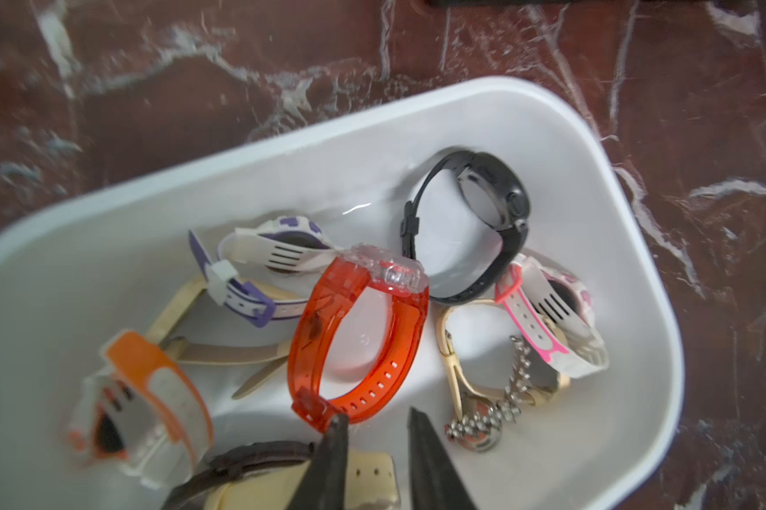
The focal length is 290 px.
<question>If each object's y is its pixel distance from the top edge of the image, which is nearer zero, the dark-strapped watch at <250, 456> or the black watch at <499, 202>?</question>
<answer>The black watch</answer>
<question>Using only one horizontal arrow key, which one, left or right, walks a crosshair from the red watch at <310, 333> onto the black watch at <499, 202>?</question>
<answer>Right</answer>
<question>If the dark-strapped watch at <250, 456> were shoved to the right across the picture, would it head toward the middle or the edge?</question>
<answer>The middle</answer>
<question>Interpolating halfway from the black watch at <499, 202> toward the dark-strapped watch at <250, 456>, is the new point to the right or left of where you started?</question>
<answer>Left</answer>
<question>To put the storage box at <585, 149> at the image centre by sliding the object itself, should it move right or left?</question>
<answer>Left</answer>
